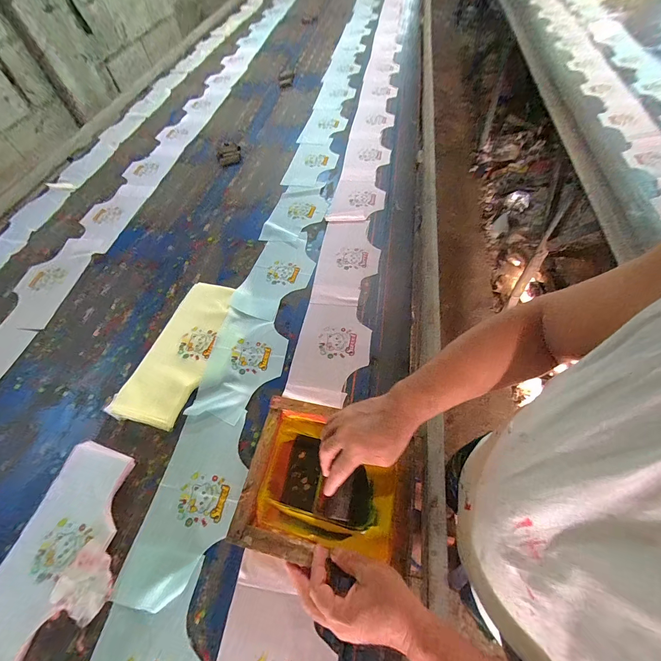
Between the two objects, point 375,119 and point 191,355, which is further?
point 375,119

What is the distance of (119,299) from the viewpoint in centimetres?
78.4

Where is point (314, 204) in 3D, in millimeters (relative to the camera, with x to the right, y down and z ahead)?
(-49, -387, 959)

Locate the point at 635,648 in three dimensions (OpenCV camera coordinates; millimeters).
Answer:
(210, 218, 214)

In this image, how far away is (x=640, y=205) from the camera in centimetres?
91.1

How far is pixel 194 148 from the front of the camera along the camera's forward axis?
3.957 feet

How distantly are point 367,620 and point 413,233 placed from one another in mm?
879

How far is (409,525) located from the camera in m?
0.491

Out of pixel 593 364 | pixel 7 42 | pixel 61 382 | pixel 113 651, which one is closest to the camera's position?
pixel 593 364

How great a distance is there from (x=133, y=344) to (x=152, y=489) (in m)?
0.323

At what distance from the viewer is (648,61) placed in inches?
57.21

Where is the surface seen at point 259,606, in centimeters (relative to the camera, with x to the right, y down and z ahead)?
(-9.9, 38.7, 43.6)

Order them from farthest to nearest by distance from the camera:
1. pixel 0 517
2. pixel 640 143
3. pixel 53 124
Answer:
pixel 53 124 → pixel 640 143 → pixel 0 517

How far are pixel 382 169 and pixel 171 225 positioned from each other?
0.706 metres

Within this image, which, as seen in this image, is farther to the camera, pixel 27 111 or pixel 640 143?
pixel 27 111

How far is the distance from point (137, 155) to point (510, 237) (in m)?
2.158

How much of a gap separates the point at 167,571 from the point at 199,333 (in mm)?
415

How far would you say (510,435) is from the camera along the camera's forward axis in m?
0.378

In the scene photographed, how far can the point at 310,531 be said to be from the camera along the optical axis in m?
0.485

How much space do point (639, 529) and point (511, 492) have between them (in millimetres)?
120

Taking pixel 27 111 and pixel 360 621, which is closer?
pixel 360 621

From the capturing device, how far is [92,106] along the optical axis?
191.1cm

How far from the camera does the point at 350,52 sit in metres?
1.738
